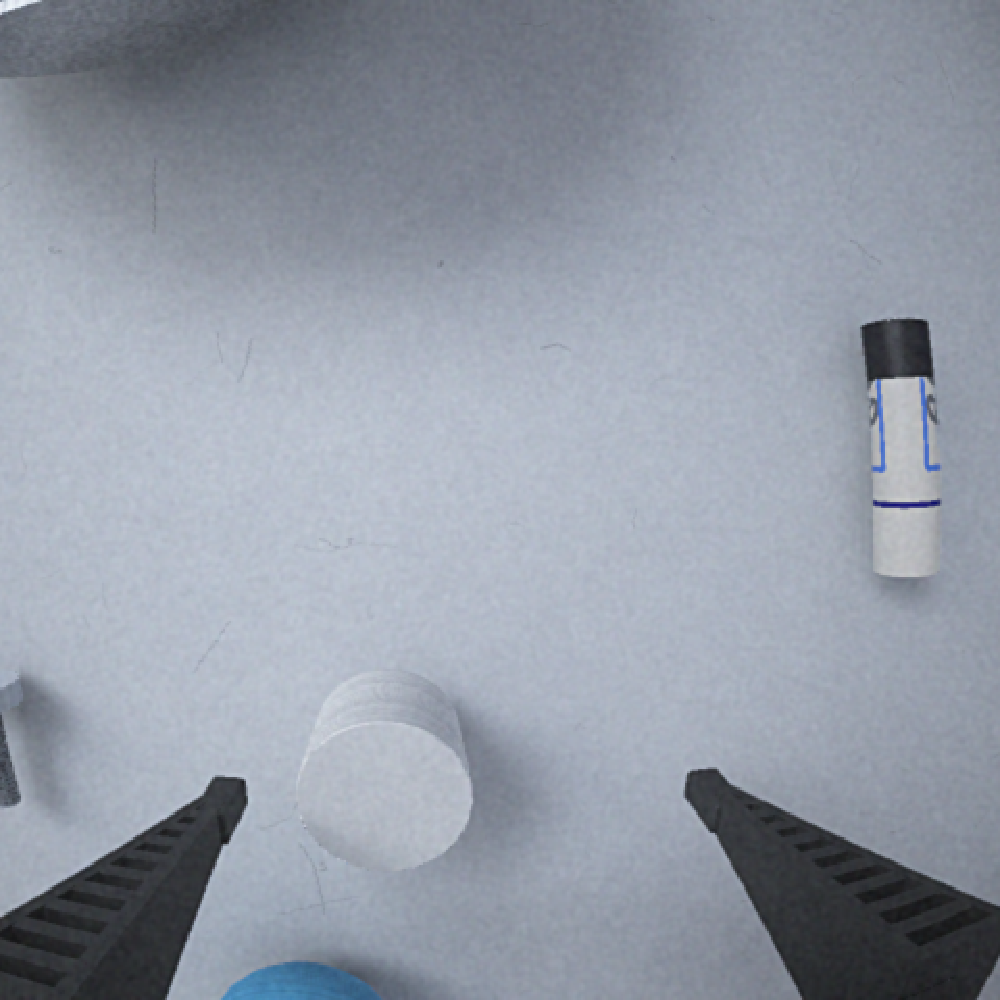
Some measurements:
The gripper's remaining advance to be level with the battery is 22 mm.
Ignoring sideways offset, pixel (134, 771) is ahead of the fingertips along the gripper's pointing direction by 33 mm.
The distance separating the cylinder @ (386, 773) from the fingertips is 18 mm.
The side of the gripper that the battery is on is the right.
